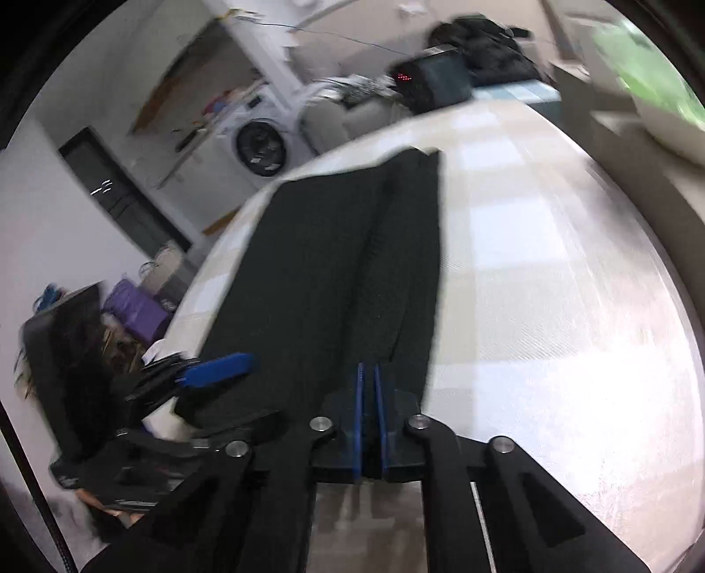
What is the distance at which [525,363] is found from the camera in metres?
0.128

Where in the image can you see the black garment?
(335, 282)

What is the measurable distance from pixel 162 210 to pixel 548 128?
356.3 cm

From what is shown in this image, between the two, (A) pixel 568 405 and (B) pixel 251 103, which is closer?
(A) pixel 568 405

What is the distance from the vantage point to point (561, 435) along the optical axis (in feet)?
0.314

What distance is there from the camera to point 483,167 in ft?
0.860

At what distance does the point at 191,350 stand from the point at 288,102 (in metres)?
2.040

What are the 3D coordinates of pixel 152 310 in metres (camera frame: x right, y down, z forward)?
(-1.349, 0.050, 1.389)

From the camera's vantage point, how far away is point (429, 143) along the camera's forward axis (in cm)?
36.8

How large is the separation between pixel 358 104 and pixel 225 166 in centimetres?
145.2

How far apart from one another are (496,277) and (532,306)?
35 mm

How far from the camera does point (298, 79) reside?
5.105ft

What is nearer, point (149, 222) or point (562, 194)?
point (562, 194)

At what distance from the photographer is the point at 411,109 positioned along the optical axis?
2.706ft

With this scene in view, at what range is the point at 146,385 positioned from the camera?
0.153 metres

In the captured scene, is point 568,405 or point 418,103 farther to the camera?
point 418,103

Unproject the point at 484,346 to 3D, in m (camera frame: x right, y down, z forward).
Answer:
(0.074, 0.026, 0.149)

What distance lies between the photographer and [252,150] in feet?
6.303
